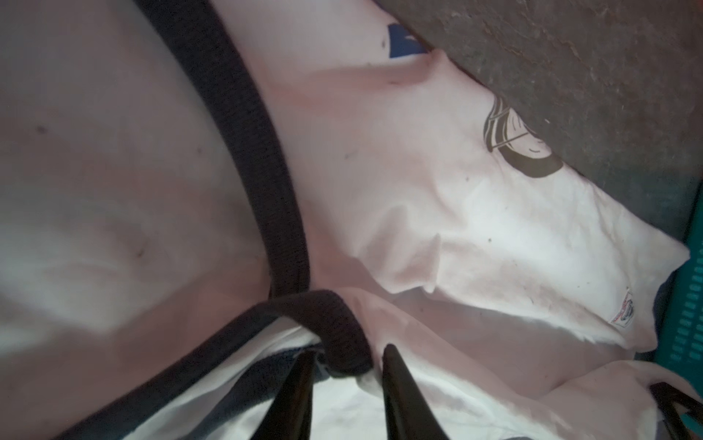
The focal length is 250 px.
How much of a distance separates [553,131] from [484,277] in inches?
5.13

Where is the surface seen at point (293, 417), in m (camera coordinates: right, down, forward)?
(-0.015, 0.049, 0.065)

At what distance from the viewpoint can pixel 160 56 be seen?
0.241 ft

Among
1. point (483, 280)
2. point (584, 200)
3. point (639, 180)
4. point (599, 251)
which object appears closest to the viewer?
point (483, 280)

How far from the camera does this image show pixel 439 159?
0.377 feet

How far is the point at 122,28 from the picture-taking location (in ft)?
0.225

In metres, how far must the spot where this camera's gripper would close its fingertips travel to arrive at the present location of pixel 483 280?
0.112

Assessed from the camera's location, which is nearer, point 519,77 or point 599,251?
point 519,77

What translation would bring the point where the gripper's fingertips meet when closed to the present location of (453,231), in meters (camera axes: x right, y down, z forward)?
(0.059, -0.044, 0.044)

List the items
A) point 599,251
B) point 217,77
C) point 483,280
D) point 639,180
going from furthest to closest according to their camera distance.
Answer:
point 639,180, point 599,251, point 483,280, point 217,77

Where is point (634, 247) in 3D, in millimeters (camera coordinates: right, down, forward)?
(282, 27, 243)

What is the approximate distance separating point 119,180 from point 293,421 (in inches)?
3.38

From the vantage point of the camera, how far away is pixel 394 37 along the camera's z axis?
0.096 meters

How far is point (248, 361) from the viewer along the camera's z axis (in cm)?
9.5

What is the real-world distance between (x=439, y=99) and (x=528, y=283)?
15.1cm

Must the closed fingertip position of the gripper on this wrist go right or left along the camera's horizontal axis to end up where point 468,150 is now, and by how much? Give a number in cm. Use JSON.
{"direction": "right", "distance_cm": 6.1}

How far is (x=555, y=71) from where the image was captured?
19.0 centimetres

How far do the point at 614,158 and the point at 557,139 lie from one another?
93 mm

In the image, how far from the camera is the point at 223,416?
0.324ft

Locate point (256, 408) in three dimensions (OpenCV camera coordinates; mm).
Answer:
(-39, 75, 103)

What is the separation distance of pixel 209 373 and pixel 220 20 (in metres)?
0.112

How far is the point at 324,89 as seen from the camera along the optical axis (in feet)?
0.289

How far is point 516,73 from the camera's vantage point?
174 millimetres

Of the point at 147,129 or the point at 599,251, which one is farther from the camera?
the point at 599,251

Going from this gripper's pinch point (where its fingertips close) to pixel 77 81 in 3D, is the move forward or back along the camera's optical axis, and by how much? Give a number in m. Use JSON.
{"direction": "back", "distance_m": 0.026}

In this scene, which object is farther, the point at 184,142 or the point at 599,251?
the point at 599,251

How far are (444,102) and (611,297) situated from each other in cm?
26.8
